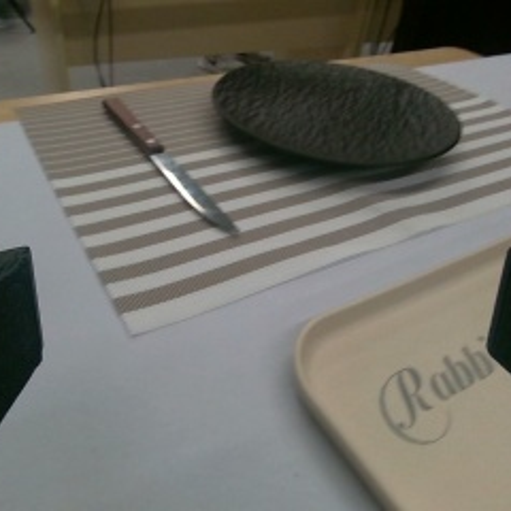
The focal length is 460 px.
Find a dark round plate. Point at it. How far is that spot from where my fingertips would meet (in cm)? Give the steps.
Where the fingertips would meet: pixel (257, 282), depth ≈ 11.2 cm
Dark round plate: pixel (335, 111), depth ≈ 41.6 cm
Ahead = object depth - fingertip depth = 41.6 - 11.2 = 30.4 cm
Right of the fingertips ≈ 10.0 cm
Down from the fingertips ≈ -13.6 cm
Distance = √(ahead² + right² + down²) = √(30.4² + 10.0² + (-13.6)²) = 34.8 cm
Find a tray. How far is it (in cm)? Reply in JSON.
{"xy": [452, 441], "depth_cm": 18.4}
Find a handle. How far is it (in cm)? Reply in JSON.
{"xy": [143, 139], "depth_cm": 35.0}
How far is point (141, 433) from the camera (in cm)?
18.1
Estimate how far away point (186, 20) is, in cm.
147.2
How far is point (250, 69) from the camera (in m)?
0.45
